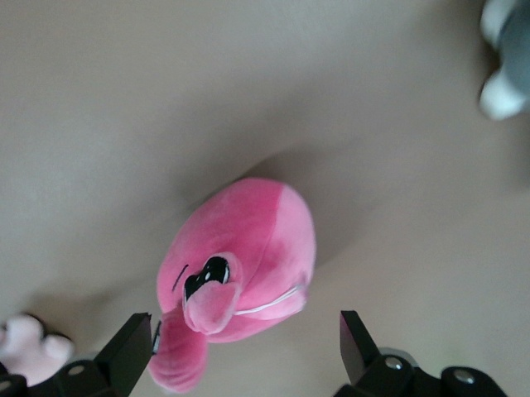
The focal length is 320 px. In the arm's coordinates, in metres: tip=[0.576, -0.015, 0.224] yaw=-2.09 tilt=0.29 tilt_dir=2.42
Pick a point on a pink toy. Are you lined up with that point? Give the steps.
Pink toy: at (241, 257)
Going straight down, the gripper lands at: (261, 212)
Offset right in the image ≈ -0.012 m
Offset up in the image ≈ -0.019 m
Image right, in the arm's axes = (cos(yaw), sin(yaw)) = (cos(-2.09), sin(-2.09)) = (-0.496, -0.868)
Image up, in the arm's axes = (-sin(yaw), cos(yaw)) = (0.868, -0.496)
Move = offset right · image right + offset up · image up = -0.012 · (-0.496, -0.868) + (-0.019) · (0.868, -0.496) = (-0.011, 0.020) m
Target = tip + move = (0.576, -0.015) + (-0.011, 0.020) = (0.565, 0.005) m
Distance to move = √((-0.011)² + 0.020²) = 0.023 m
Lined up (within 0.02 m)? 0.023 ≥ 0.02, so no
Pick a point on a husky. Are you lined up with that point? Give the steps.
Husky: at (507, 58)
Going straight down, the gripper lands at: (261, 212)
Offset right in the image ≈ 0.213 m
Offset up in the image ≈ 0.124 m
Image right, in the arm's axes = (cos(yaw), sin(yaw)) = (cos(-2.09), sin(-2.09)) = (-0.496, -0.868)
Image up, in the arm's axes = (-sin(yaw), cos(yaw)) = (0.868, -0.496)
Move = offset right · image right + offset up · image up = 0.213 · (-0.496, -0.868) + 0.124 · (0.868, -0.496) = (0.002, -0.246) m
Target = tip + move = (0.576, -0.015) + (0.002, -0.246) = (0.578, -0.261) m
Distance to move = √(0.002² + (-0.246)²) = 0.246 m
Lined up (within 0.02 m)? 0.246 ≥ 0.02, so no
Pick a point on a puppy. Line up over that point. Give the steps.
Puppy: at (29, 348)
Going straight down, the gripper lands at: (261, 212)
Offset right in the image ≈ -0.326 m
Offset up in the image ≈ -0.238 m
Image right, in the arm's axes = (cos(yaw), sin(yaw)) = (cos(-2.09), sin(-2.09)) = (-0.496, -0.868)
Image up, in the arm's axes = (-sin(yaw), cos(yaw)) = (0.868, -0.496)
Move = offset right · image right + offset up · image up = -0.326 · (-0.496, -0.868) + (-0.238) · (0.868, -0.496) = (-0.045, 0.401) m
Target = tip + move = (0.576, -0.015) + (-0.045, 0.401) = (0.531, 0.386) m
Distance to move = √((-0.045)² + 0.401²) = 0.404 m
Lined up already (within 0.02 m)? 0.404 ≥ 0.02, so no
